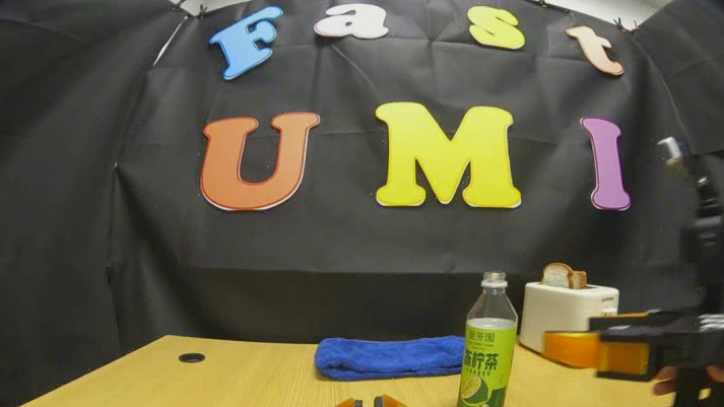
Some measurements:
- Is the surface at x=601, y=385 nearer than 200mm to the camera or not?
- No
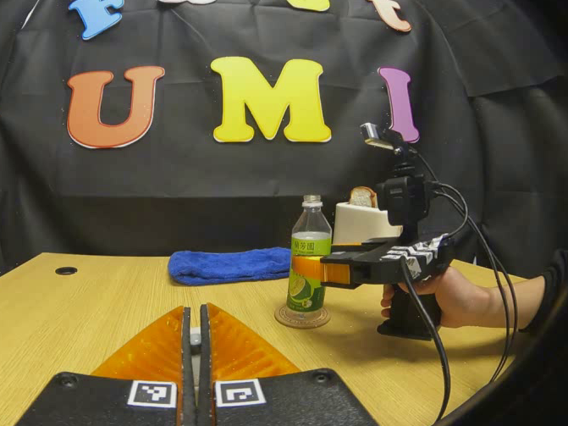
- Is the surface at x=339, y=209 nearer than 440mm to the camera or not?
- No
